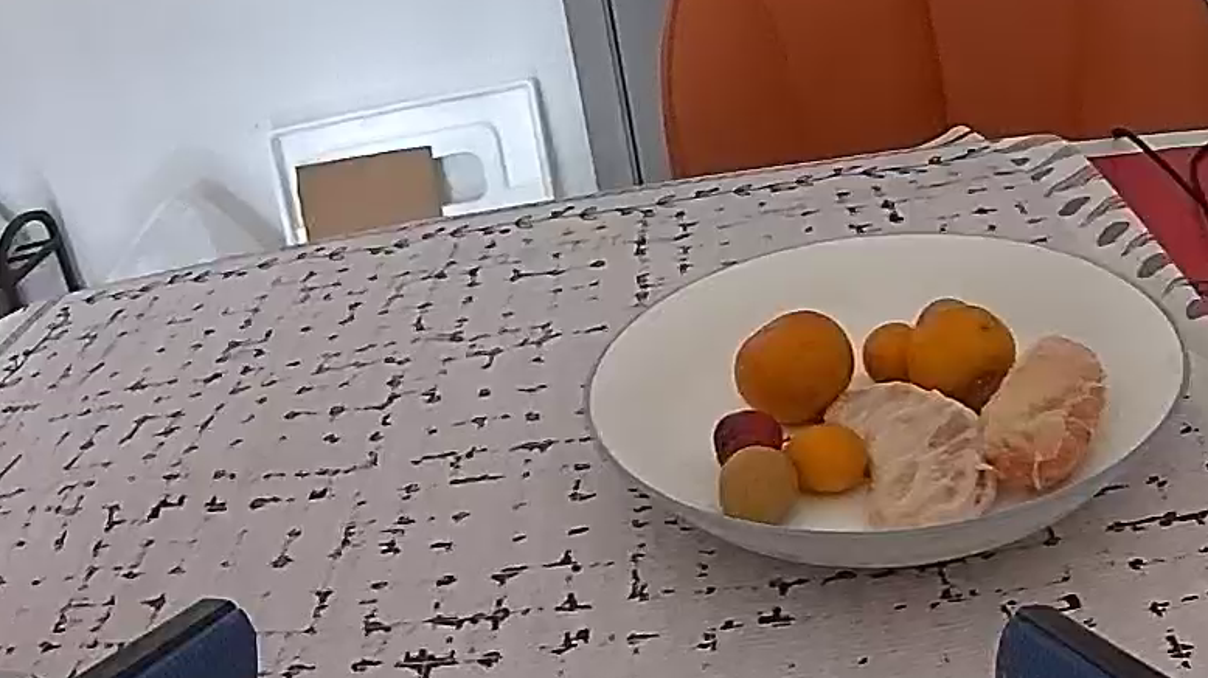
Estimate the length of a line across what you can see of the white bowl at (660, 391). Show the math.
Real size ≈ 19.7 cm
Edges: (594, 428), (1183, 375)
Size in pixels = sqrt((1183 - 594)^2 + (428 - 375)^2) = 591 px
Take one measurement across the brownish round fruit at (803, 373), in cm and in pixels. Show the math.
Real size ≈ 3.7 cm
Edges: (760, 330), (832, 403)
Size in pixels = sqrt((832 - 760)^2 + (403 - 330)^2) = 103 px
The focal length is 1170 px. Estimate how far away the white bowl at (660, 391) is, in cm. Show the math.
Distance = focal length * real size / size in pixels = 1170 * 19.7 / 591 = 39.0 cm
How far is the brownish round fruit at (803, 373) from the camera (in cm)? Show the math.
Distance = focal length * real size / size in pixels = 1170 * 3.7 / 103 = 42.0 cm
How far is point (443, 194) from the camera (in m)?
1.92
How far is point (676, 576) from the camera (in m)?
0.36
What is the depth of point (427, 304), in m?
0.59
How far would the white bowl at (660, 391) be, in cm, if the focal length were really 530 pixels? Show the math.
Distance = focal length * real size / size in pixels = 530 * 19.7 / 591 = 17.7 cm
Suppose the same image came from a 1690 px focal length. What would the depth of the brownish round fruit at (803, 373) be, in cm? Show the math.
Distance = focal length * real size / size in pixels = 1690 * 3.7 / 103 = 60.7 cm
